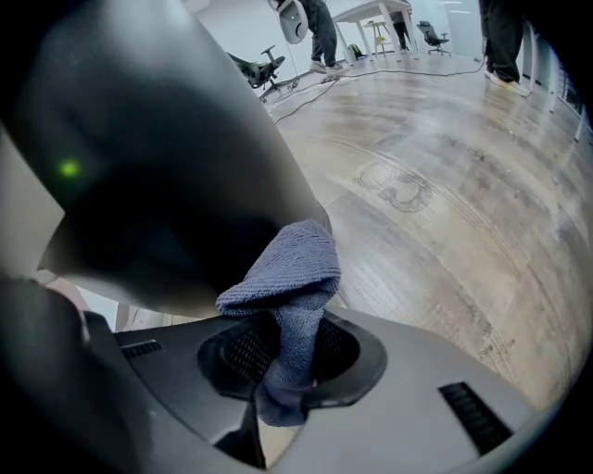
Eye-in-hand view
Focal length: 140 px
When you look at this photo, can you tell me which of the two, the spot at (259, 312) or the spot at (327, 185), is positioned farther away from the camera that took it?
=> spot at (327, 185)
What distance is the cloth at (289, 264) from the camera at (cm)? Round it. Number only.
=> 7
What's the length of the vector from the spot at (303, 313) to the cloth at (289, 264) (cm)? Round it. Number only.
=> 3
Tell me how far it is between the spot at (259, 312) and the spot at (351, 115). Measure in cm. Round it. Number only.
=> 48
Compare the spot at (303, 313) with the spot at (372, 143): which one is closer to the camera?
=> spot at (303, 313)
